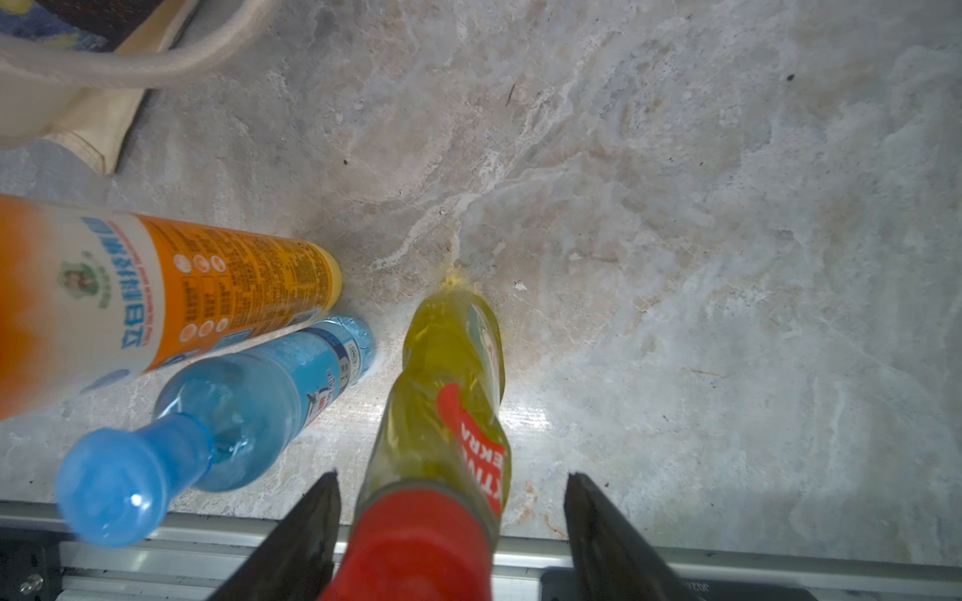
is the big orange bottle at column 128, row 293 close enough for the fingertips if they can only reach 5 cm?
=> No
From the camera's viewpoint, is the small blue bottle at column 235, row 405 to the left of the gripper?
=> Yes
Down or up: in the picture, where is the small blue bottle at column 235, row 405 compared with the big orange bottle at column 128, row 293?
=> Down
